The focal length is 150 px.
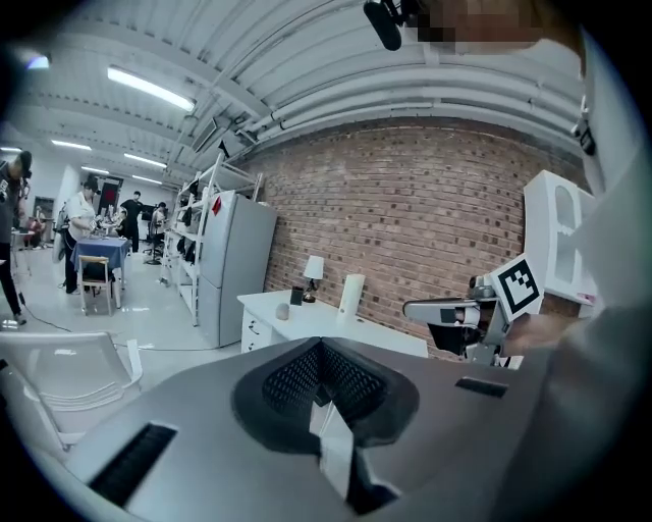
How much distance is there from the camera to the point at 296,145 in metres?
1.657

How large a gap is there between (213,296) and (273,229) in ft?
2.967

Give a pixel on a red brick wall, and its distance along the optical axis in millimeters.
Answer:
(408,205), 1030 millimeters

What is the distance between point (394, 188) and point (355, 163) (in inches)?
18.00

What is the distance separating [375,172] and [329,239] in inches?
27.62

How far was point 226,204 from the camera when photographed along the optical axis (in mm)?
1161

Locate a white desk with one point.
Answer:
[267,305]

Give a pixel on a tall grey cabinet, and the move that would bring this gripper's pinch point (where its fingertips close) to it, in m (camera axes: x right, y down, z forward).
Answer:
(236, 270), offset (-0.842, 0.042, 1.218)

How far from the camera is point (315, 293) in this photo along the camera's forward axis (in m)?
1.390

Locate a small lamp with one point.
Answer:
[314,270]

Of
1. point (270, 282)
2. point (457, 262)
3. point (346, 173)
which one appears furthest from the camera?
point (270, 282)

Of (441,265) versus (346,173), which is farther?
(346,173)

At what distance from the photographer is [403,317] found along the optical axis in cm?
100.4

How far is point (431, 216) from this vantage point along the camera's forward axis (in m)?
0.946

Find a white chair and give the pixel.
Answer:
(61, 368)

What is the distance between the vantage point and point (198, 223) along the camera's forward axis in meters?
1.874

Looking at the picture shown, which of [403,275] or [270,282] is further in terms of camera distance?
[270,282]

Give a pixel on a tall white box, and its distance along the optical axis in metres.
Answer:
(351, 299), 0.984 metres

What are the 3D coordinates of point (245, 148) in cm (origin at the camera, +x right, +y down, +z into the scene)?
(-132.7, -185.9, 202.8)

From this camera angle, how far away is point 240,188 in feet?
6.844

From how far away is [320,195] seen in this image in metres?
1.425

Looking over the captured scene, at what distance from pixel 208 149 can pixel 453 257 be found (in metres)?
3.800

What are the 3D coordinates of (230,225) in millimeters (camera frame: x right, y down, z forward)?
(-817, -301, 1186)
